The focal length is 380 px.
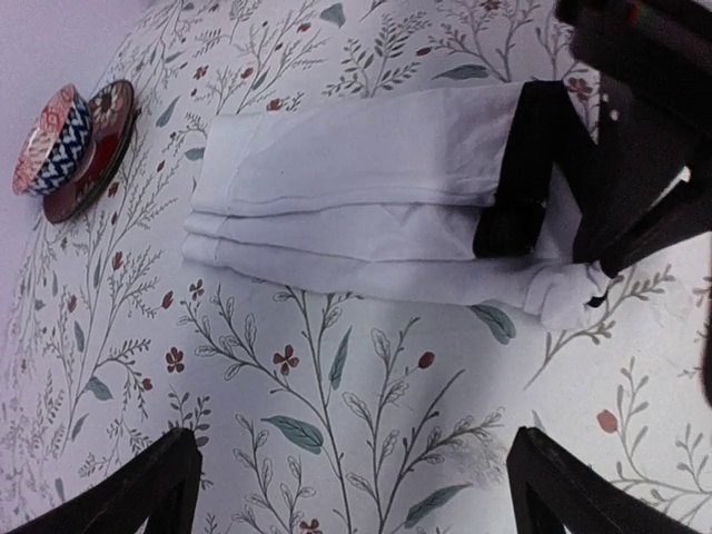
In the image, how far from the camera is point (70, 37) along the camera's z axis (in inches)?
12.81

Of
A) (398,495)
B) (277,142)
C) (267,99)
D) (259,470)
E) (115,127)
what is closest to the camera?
(398,495)

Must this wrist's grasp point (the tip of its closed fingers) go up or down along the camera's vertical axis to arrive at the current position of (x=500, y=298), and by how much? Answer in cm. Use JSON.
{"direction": "up", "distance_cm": 3.6}

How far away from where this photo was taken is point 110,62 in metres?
0.384

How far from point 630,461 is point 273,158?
0.232m

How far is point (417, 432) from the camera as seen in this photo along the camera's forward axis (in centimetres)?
15.0

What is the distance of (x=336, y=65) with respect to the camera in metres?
0.224

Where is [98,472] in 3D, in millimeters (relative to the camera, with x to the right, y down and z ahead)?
(-191, 157, 210)

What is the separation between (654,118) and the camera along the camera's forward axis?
0.067 meters

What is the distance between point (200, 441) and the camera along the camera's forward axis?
18.6 cm

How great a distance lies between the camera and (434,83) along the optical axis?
0.634 feet

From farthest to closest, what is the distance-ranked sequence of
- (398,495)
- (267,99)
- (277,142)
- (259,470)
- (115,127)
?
1. (115,127)
2. (267,99)
3. (277,142)
4. (259,470)
5. (398,495)

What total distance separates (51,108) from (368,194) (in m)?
0.358

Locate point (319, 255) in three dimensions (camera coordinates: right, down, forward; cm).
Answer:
(-1.6, -0.3, 18.4)

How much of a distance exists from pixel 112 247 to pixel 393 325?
9.09 inches

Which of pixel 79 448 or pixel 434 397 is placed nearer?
pixel 434 397

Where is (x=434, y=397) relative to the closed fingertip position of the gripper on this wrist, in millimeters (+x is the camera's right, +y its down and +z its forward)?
(34, 6, 58)

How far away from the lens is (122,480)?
0.203ft

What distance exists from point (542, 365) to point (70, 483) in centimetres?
35.5

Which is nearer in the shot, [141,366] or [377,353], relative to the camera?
[377,353]

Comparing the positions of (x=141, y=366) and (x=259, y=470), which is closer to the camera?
(x=259, y=470)

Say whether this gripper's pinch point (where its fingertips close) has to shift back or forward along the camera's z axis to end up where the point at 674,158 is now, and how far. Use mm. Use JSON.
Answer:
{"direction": "back", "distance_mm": 24}

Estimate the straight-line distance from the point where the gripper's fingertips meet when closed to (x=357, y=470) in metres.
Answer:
0.073

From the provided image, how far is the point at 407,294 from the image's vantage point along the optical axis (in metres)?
0.167

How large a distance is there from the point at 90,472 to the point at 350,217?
0.274 metres

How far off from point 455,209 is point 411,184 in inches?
0.97

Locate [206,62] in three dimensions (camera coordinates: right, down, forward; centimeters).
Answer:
(-12.7, -17.3, 28.2)
